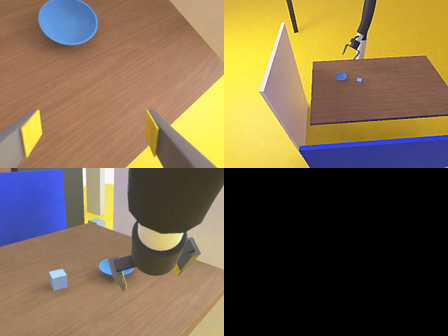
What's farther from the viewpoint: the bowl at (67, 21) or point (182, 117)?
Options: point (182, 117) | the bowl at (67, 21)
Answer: point (182, 117)
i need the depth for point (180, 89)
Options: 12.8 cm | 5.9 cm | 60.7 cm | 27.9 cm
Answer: 27.9 cm
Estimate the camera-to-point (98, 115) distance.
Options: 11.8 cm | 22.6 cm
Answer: 22.6 cm
